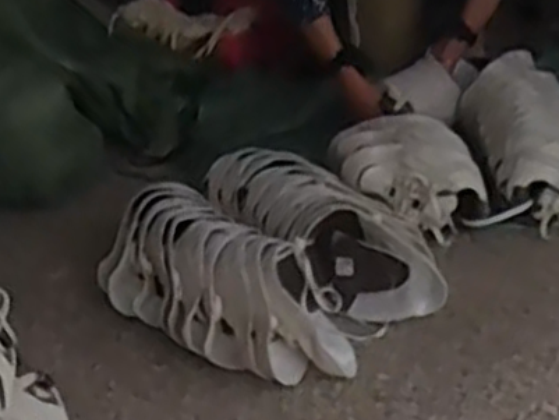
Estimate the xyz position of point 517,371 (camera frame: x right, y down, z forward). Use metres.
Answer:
(0.321, 0.218, 1.276)

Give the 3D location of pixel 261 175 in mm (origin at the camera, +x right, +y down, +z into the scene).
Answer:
(-29, -56, 1532)

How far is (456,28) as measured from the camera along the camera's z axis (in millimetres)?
1901

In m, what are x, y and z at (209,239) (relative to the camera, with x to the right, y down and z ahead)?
(-0.100, 0.042, 1.357)

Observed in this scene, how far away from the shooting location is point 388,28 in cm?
206.5

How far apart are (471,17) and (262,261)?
2.755ft

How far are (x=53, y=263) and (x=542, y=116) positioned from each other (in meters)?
0.877

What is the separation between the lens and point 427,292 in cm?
136.7

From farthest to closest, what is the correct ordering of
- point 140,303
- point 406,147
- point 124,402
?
point 406,147, point 140,303, point 124,402

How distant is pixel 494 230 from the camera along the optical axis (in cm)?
157.0

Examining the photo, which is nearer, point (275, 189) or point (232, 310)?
point (232, 310)

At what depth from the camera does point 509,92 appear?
5.730ft

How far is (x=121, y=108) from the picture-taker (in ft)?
6.117

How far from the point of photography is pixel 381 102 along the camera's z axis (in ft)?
5.904

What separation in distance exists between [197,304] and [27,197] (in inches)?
20.46

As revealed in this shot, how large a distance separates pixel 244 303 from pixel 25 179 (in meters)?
0.582

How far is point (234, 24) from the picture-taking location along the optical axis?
2.215 m

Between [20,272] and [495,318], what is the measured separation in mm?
753

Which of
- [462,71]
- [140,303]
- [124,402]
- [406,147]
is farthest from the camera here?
[462,71]

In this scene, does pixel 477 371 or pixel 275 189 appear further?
pixel 275 189

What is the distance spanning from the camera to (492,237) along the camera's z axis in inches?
61.48

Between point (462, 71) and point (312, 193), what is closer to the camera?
point (312, 193)

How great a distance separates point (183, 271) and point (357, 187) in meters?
0.369
